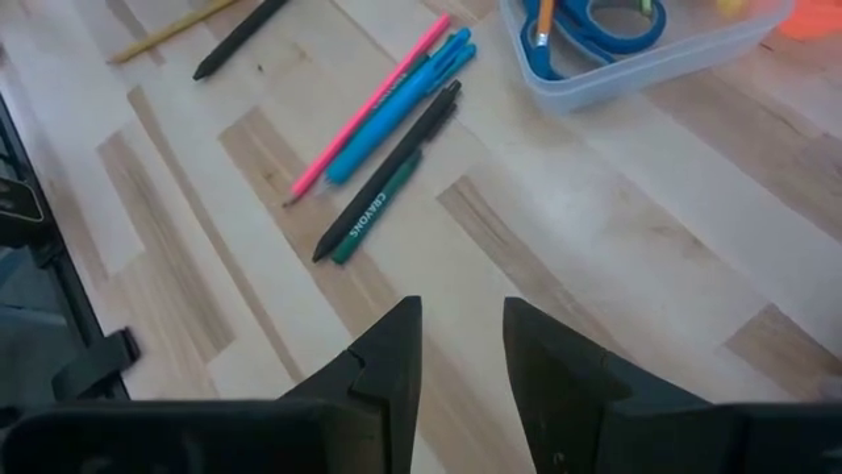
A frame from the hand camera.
Distance from the jaw tips to the blue pen located at (457, 52) along the approach axis?
A: 205 mm B: 306 mm

A

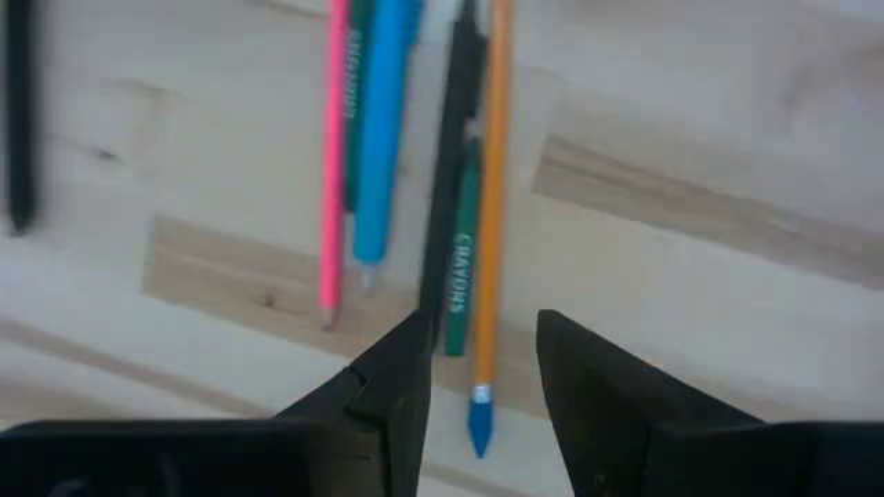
Distance from the jaw tips to the pink pencil located at (333, 147) along the approach axis?
A: 814 mm B: 377 mm C: 175 mm D: 81 mm

D

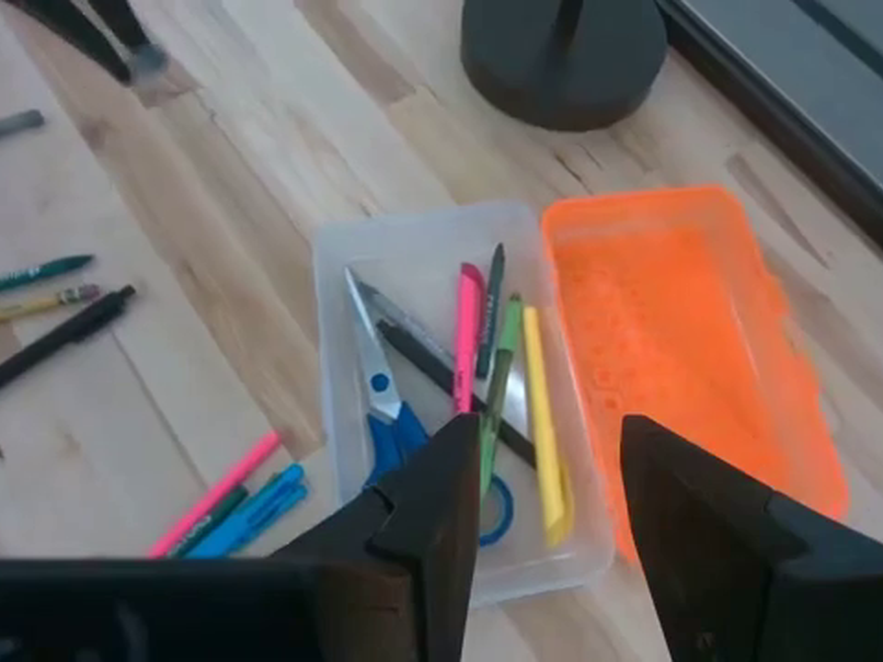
Distance from the jaw tips to the pink pen located at (468, 322) along the approach axis?
A: 233 mm B: 88 mm C: 143 mm

A

